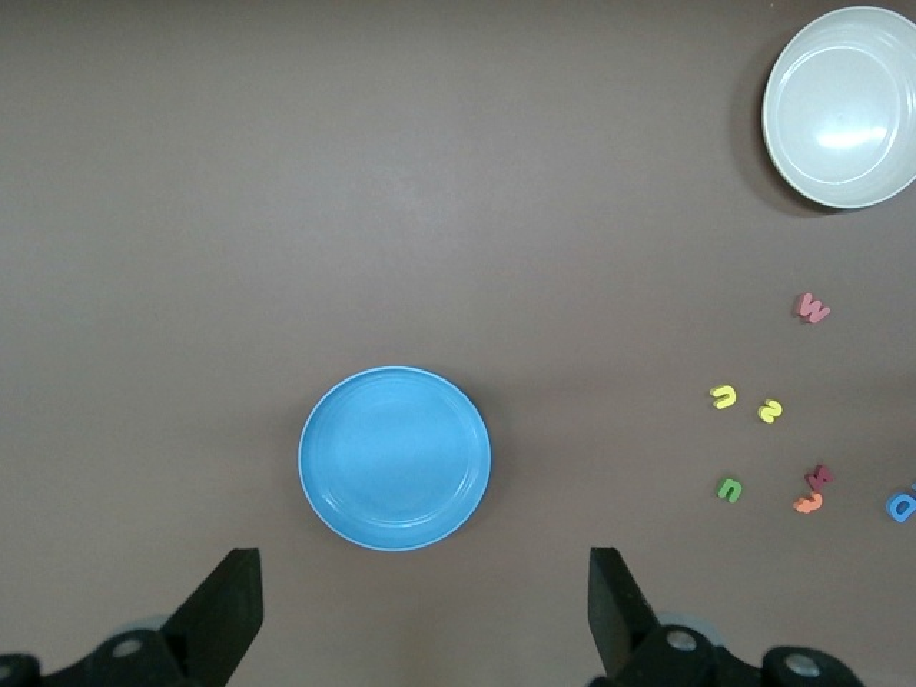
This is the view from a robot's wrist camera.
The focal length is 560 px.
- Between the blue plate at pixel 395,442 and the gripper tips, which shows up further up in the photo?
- the blue plate at pixel 395,442
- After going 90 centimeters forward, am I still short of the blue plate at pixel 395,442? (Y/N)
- N
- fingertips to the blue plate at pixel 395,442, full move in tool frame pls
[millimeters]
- 61 millimeters left, 74 millimeters down, 421 millimeters forward
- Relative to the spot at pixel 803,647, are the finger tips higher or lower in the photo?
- higher
